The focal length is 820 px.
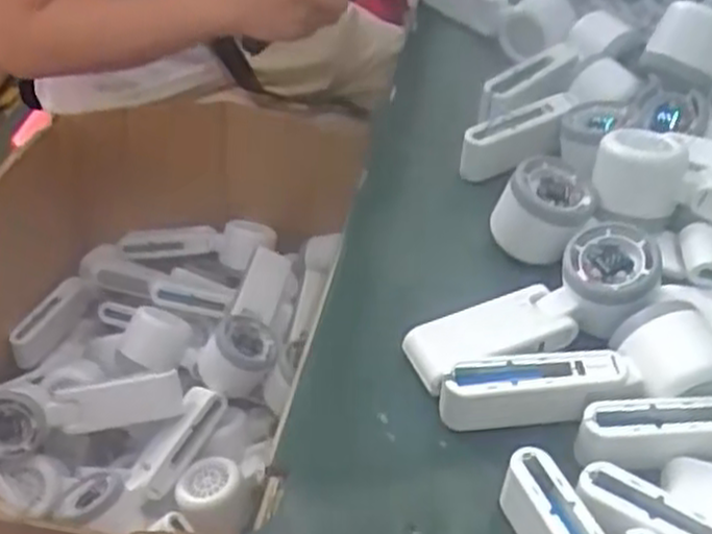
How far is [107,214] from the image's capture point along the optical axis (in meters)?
0.917

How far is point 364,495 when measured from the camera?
17.80 inches

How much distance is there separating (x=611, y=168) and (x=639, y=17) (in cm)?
30.4

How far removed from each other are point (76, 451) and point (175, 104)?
34.3 centimetres

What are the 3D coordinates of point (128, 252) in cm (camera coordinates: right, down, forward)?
(-26.2, -1.6, 94.6)

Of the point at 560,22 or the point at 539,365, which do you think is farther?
the point at 560,22

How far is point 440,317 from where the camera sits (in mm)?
498

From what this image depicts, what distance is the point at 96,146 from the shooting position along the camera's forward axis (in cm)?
84.8

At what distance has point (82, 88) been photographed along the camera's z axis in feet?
2.879

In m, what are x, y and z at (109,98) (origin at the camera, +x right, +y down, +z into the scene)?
(-0.268, -0.184, 0.897)

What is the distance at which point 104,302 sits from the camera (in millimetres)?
865

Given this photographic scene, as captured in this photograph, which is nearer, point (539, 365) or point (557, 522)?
point (557, 522)

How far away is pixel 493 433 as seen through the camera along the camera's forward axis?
0.479m

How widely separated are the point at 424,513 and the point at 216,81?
1.979 ft

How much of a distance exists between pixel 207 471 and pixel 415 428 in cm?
26.9

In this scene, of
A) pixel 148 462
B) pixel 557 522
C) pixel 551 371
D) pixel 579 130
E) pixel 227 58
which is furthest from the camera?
pixel 227 58

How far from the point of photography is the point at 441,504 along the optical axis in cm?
45.1

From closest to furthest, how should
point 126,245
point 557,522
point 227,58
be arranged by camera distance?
point 557,522, point 227,58, point 126,245

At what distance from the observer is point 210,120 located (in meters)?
0.822

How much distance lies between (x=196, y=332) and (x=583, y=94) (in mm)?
421

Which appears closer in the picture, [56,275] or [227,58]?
[227,58]

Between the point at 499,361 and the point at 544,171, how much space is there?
160 millimetres

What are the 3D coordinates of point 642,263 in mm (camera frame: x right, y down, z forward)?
(174, -2, 503)
